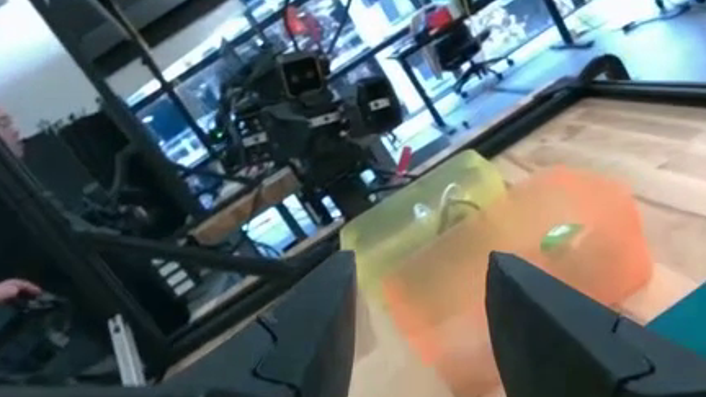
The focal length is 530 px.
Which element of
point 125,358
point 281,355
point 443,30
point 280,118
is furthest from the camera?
point 443,30

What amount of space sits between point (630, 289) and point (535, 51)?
3.813 meters

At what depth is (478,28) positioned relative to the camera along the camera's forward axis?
3.744 m

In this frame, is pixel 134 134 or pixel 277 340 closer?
pixel 277 340

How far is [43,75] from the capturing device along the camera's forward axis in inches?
138.70

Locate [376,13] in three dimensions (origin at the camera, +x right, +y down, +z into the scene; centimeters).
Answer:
(17.5, -132.0, 377.7)

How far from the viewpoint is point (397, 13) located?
3778mm

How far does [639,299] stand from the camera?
1.139 ft

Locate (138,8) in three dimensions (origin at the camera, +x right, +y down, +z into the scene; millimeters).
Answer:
(-1513, -1342, 3805)

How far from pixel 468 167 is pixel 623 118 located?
21.0cm

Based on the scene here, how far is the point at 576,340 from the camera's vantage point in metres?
0.069

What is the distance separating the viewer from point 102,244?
75.5 cm

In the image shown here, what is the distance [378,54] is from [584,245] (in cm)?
364.7

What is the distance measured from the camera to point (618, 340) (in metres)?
0.068

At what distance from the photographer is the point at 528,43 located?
3.777 m

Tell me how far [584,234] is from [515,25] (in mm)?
3793

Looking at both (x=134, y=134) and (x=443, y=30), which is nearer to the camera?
(x=134, y=134)
